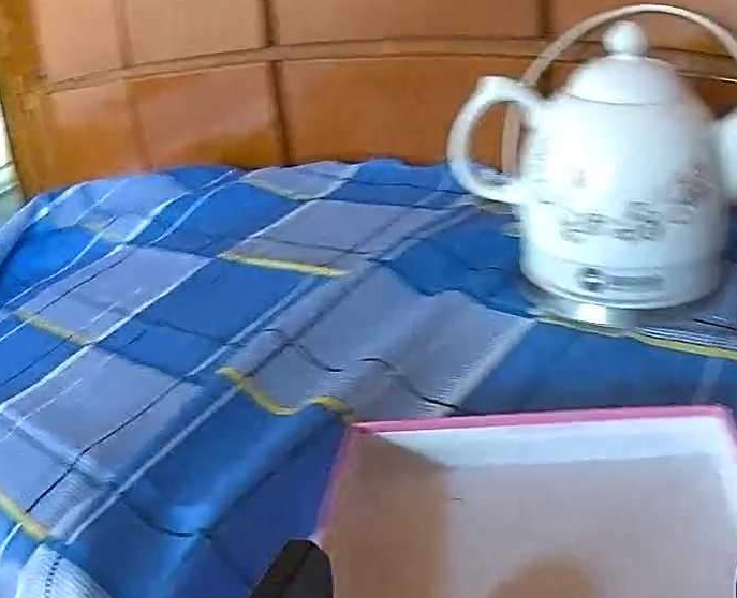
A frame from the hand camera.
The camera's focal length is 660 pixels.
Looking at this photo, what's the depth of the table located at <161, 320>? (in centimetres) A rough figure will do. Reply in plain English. The table located at <161, 320> has a depth from the camera of 55 cm.
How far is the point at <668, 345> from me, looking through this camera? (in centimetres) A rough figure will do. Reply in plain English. Along the camera's viewing axis, the point at <668, 345> is 39 cm out.
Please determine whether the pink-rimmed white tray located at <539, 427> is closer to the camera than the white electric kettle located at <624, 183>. yes
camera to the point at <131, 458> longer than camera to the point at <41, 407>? no
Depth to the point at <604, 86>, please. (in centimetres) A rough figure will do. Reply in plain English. The point at <604, 86> appears at a camera distance of 40 cm.
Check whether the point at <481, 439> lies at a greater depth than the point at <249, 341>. no
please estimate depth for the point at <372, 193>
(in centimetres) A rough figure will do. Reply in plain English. The distance from the camera to the point at <372, 193> is 73 cm.
